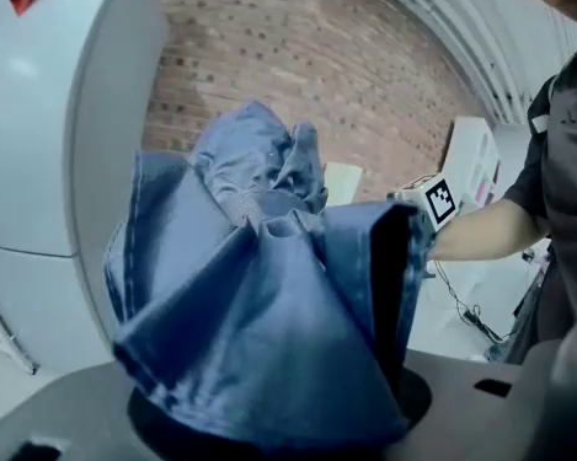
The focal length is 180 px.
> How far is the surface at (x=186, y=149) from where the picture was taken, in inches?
Around 31.4 inches.
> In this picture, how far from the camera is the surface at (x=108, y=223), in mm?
I'd say 471 millimeters.
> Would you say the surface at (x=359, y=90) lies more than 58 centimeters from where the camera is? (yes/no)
Yes.
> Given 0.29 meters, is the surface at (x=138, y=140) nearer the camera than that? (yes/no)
No.
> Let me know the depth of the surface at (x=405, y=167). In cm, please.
Its depth is about 130.0 centimeters.
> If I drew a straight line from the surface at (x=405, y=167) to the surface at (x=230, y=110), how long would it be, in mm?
roughly 1281 millimeters
